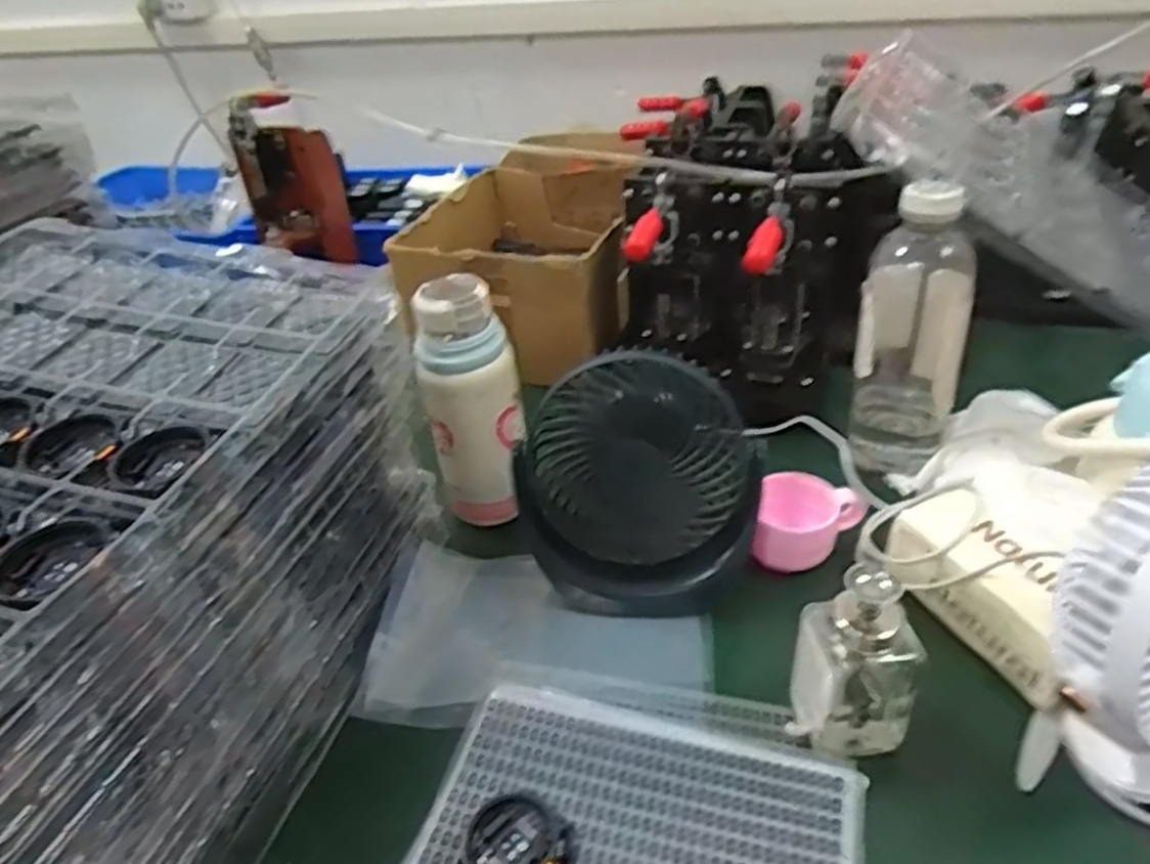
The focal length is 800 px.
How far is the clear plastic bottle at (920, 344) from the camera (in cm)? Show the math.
Edges: (931, 180), (895, 473)
Actual size ≈ 23.6 cm
Size in the image = √((931 - 895)² + (473 - 180)²) = 295 px
Distance = focal length · actual size / size in the image = 800 · 23.6 / 295 = 64.0 cm
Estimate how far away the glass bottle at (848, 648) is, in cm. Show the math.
Edges: (859, 562), (859, 757)
Actual size ≈ 10.9 cm
Size in the image = 757 - 562 = 195 px
Distance = focal length · actual size / size in the image = 800 · 10.9 / 195 = 44.7 cm
